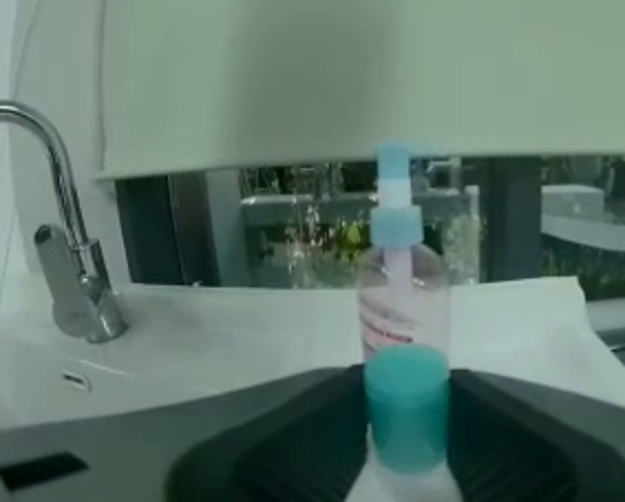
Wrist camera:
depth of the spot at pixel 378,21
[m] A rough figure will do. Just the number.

0.39

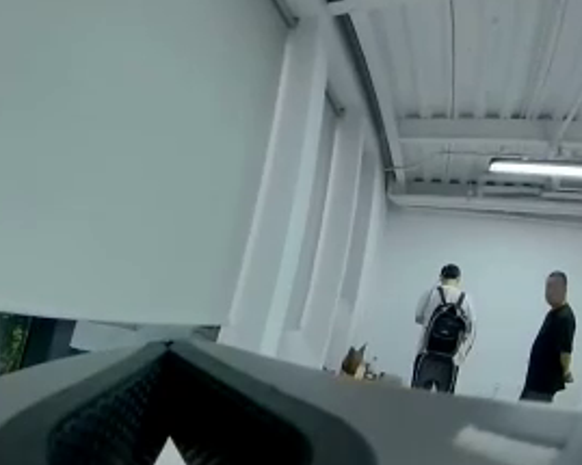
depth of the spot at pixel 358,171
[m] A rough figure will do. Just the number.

2.47

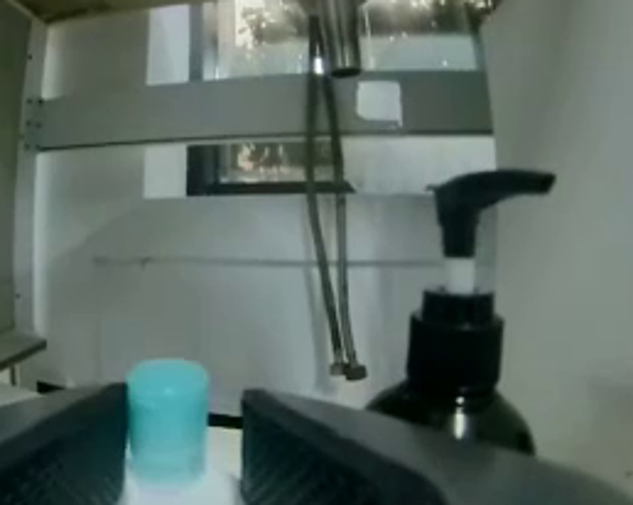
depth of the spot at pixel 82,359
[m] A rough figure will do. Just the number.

0.51

